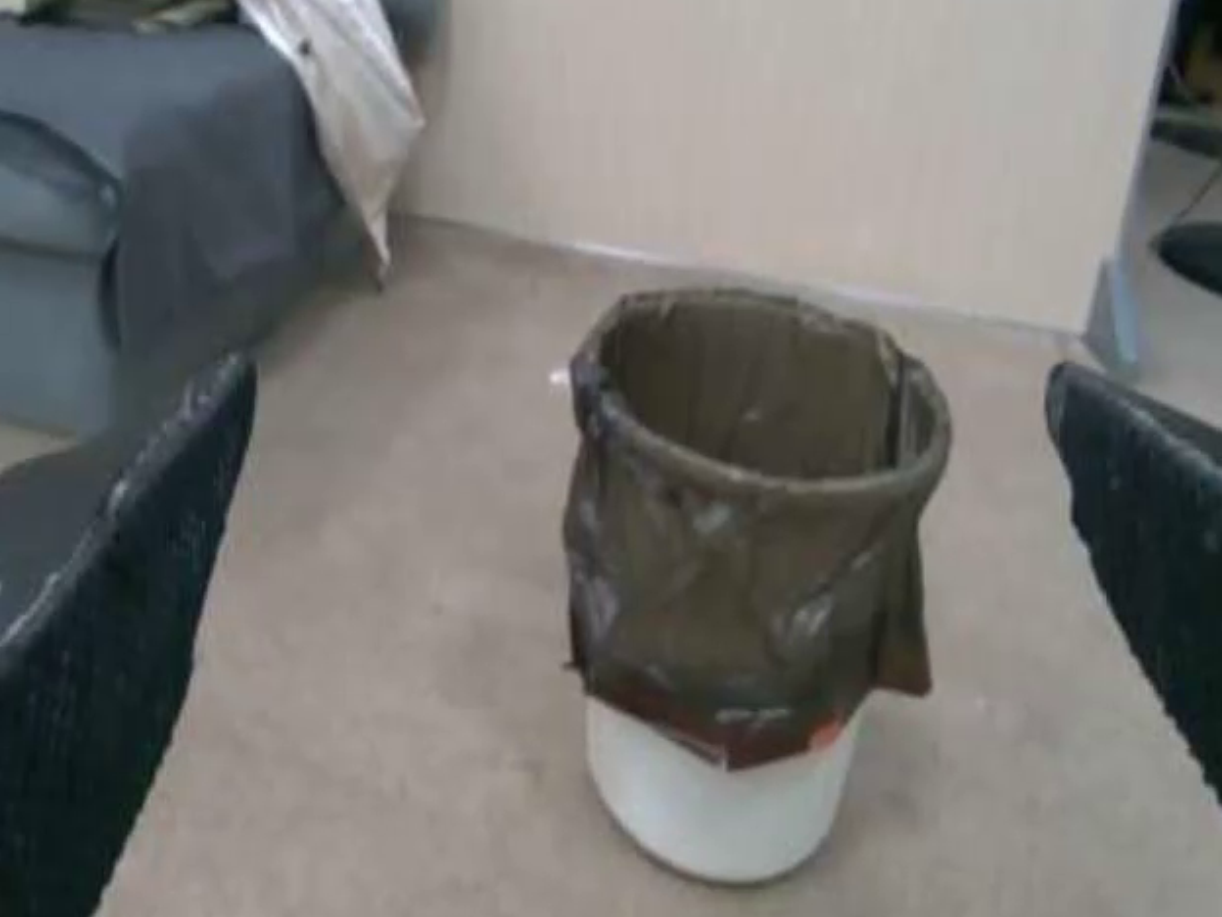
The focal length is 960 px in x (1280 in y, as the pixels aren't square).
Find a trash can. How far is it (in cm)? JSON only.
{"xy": [741, 651], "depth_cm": 57.8}
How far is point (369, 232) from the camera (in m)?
1.355
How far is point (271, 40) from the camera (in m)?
1.191
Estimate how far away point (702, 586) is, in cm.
57.4
